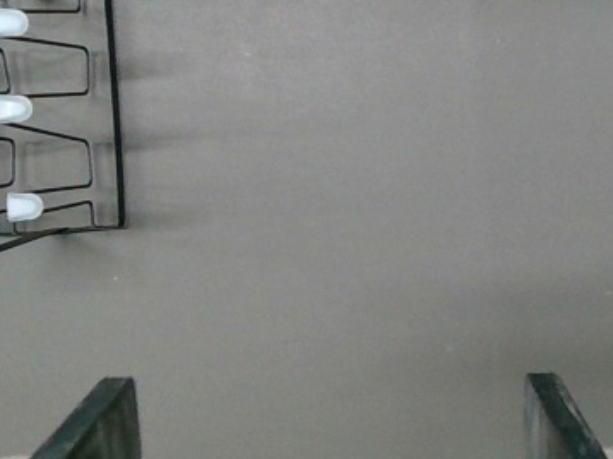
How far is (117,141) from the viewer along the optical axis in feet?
2.123

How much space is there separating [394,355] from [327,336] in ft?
0.217

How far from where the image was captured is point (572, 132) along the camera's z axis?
22.99 inches

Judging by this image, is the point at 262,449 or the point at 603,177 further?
the point at 262,449

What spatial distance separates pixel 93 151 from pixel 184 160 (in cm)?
8.9

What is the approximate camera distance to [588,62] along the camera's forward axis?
0.572 meters

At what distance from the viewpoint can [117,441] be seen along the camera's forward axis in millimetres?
152

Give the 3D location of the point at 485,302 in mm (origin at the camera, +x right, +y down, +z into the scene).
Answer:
(169, 68, 621)

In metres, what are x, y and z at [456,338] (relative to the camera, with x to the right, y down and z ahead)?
(0.143, 0.103, 0.630)

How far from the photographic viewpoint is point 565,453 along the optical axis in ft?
0.383

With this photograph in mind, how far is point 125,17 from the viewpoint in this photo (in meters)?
0.628

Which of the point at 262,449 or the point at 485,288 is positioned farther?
the point at 262,449

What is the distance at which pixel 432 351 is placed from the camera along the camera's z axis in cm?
63.6

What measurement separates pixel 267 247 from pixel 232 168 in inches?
3.23

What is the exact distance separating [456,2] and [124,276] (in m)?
0.409

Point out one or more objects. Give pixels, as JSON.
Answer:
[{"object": "black cup holder", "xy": [12, 119]}]

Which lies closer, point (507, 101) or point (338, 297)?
point (507, 101)

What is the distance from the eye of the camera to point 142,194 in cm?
65.3
